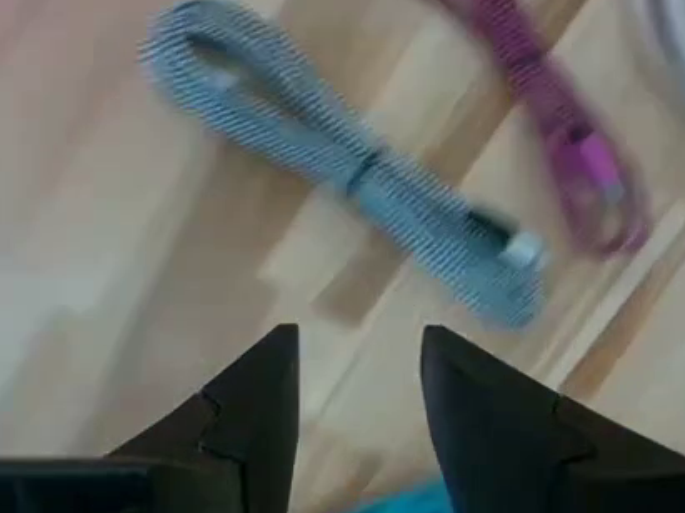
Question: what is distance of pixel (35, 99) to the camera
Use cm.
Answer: 18.2

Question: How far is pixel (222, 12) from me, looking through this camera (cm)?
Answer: 18.5

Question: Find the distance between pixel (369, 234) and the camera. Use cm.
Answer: 21.2

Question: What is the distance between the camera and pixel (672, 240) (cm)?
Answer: 23.3

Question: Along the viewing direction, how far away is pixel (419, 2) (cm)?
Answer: 19.6

